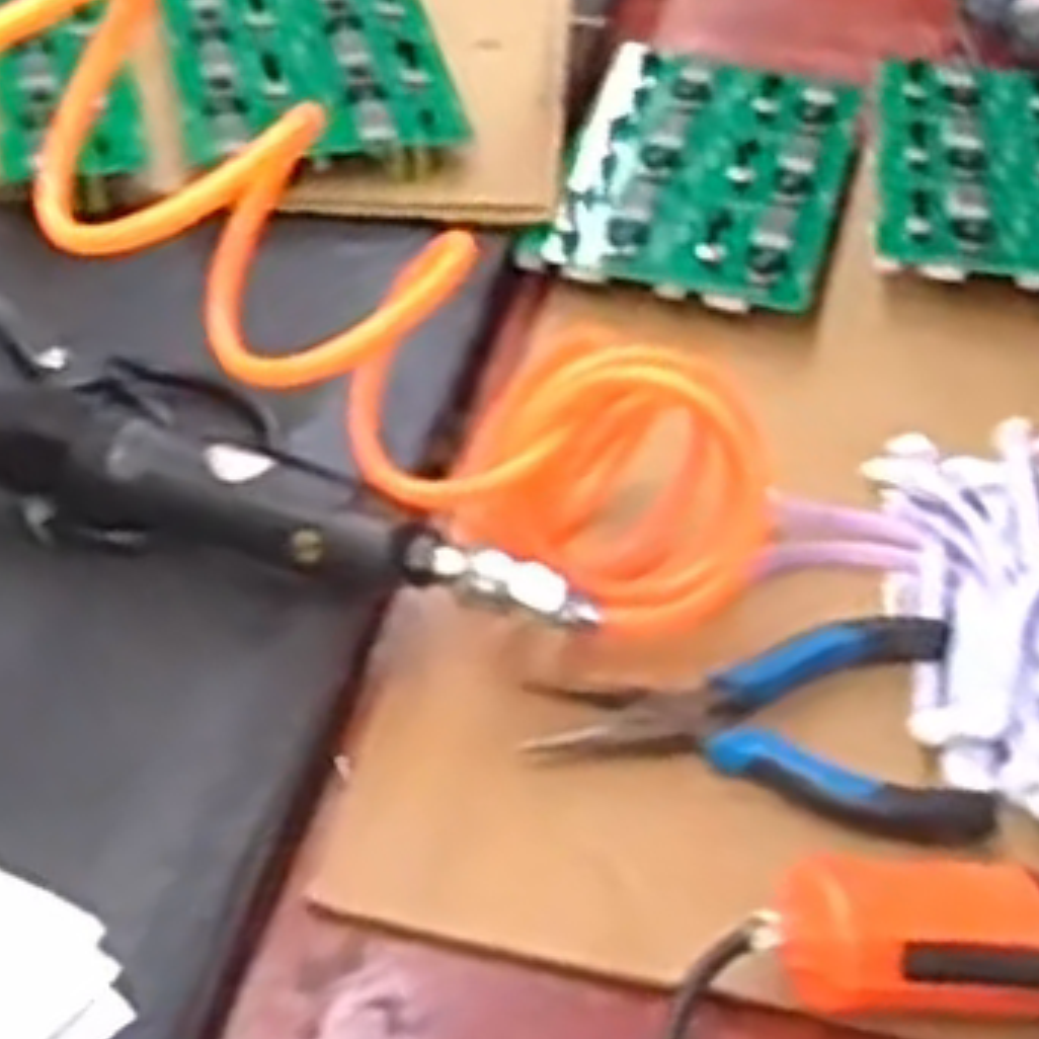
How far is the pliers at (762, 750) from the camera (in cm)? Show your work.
Opposite edges: (542, 688), (996, 797)
True size parallel to the image plane ≈ 15.6 cm
Size in the image = √((996 − 542)² + (797 − 688)²) = 467 px
Focal length ≈ 1780 px
Distance from the camera = focal length × true size / size in the image = 1780 × 15.6 / 467 = 59.5 cm
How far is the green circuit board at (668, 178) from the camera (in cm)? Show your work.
Opposite edges: (572, 154), (842, 209)
True size parallel to the image plane ≈ 13.3 cm
Size in the image = √((842 − 572)² + (209 − 154)²) = 276 px
Distance from the camera = focal length × true size / size in the image = 1780 × 13.3 / 276 = 85.8 cm
